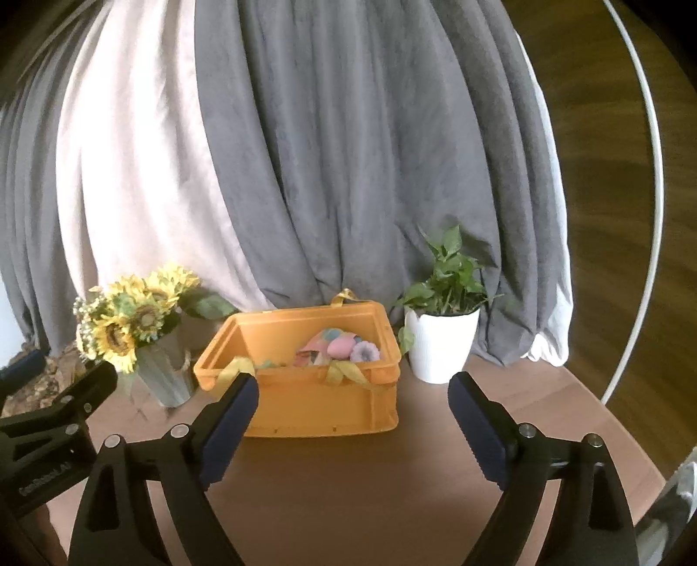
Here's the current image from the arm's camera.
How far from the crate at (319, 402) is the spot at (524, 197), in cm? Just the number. 45.2
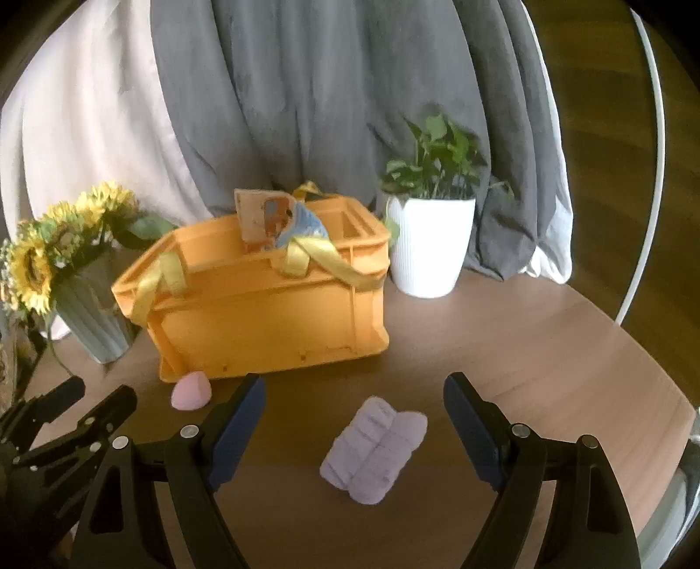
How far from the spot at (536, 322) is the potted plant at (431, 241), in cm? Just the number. 20.0
